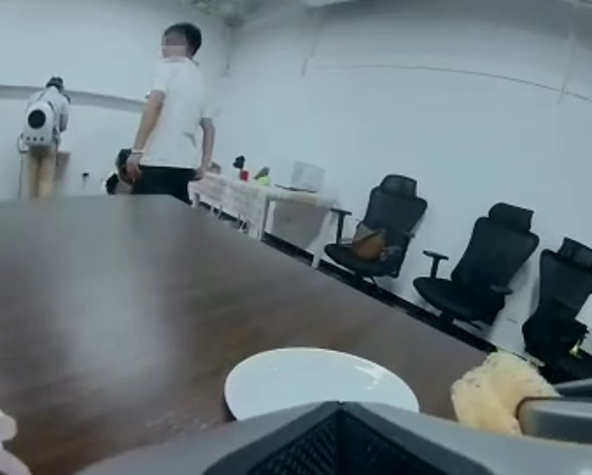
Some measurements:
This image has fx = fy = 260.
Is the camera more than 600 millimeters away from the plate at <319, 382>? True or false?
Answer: False
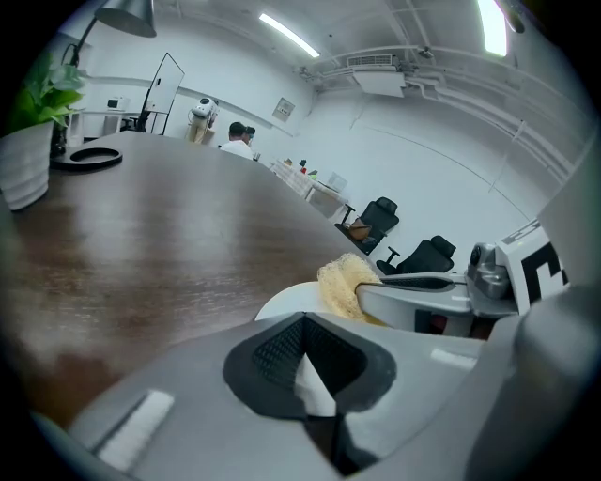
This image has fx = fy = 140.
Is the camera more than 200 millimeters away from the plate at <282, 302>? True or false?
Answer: False
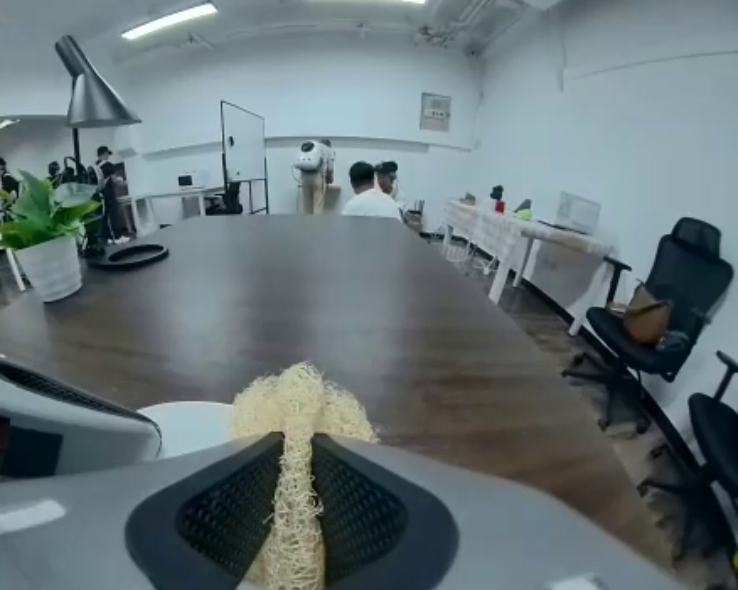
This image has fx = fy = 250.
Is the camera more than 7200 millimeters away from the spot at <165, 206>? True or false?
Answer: False
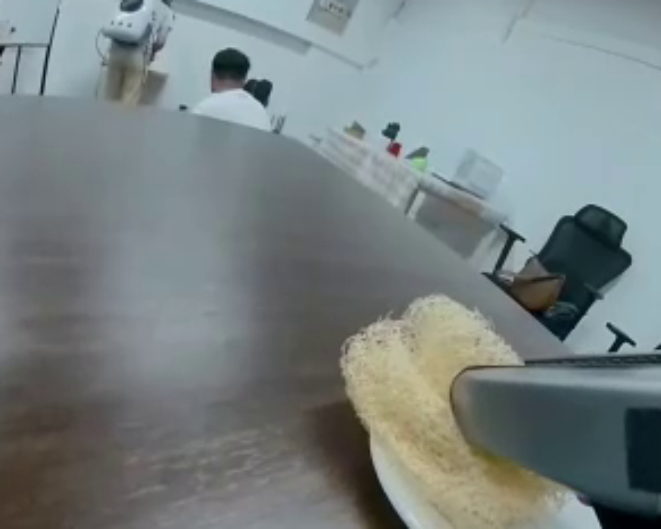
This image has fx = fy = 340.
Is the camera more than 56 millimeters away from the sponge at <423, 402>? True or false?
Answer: True
